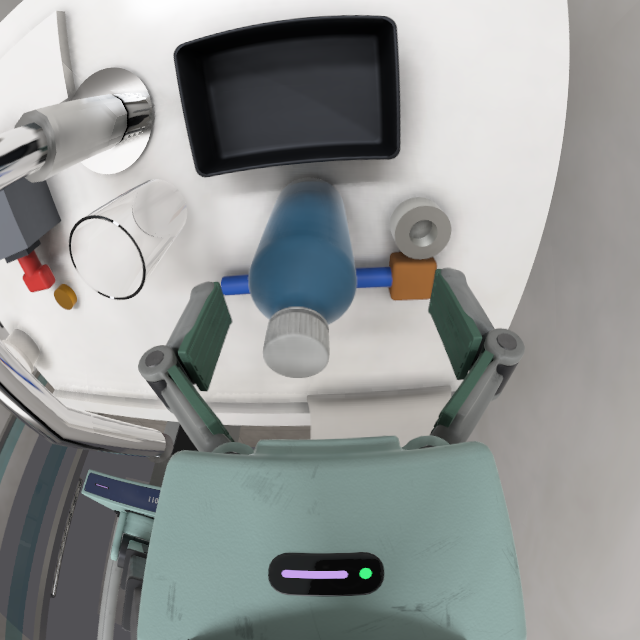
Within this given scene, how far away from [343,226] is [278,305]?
0.07 m

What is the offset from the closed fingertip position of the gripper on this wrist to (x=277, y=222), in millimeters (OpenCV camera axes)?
(-28, -44, 30)

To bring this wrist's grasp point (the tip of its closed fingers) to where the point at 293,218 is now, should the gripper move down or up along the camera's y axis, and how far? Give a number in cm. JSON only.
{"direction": "up", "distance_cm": 4.5}

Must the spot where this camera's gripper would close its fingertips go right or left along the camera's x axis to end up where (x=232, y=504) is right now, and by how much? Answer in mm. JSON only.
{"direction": "left", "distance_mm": 20}

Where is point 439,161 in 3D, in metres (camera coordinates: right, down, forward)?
(0.101, -0.134, 0.216)

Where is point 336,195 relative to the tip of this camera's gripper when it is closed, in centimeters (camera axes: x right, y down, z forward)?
(0.9, -8.5, 8.3)

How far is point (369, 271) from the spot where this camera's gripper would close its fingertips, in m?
0.15

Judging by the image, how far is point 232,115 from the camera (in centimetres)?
19.1

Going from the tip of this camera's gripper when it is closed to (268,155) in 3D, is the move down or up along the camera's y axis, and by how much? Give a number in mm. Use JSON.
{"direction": "up", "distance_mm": 113}

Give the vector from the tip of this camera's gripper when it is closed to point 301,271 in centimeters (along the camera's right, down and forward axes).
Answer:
(-1.2, -1.1, 0.2)

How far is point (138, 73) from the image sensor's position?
156 mm

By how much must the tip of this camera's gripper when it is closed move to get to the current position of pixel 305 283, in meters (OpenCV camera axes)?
(-0.010, -0.005, 0.002)

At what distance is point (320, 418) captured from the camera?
0.40 meters

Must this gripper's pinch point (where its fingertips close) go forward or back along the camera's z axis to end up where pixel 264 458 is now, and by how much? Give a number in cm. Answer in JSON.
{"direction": "back", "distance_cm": 8.0}

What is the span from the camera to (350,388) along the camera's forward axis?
0.42 metres

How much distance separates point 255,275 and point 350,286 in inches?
1.92

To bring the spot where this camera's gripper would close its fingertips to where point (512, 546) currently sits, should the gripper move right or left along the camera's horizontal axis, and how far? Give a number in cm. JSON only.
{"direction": "right", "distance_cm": 3.1}

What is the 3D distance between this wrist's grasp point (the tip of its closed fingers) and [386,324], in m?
0.22

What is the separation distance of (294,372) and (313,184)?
0.15 metres

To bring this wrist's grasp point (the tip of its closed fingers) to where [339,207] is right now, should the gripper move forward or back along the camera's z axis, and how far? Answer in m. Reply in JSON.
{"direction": "forward", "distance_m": 0.066}
